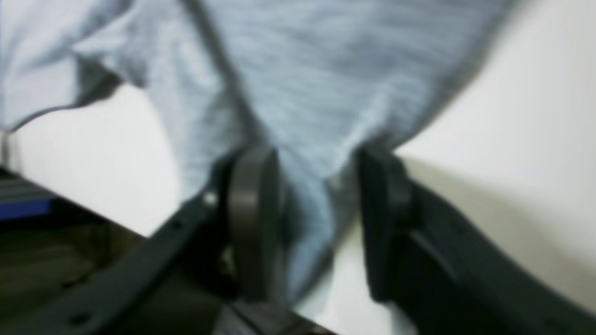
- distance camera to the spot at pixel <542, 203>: 81 mm
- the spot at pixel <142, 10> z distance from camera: 180 mm
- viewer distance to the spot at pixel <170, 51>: 168 mm
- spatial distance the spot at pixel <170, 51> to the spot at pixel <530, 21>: 140 mm
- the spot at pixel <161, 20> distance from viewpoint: 169 mm
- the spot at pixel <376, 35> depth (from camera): 104 mm
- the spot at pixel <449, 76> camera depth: 92 mm
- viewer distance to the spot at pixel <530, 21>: 78 mm
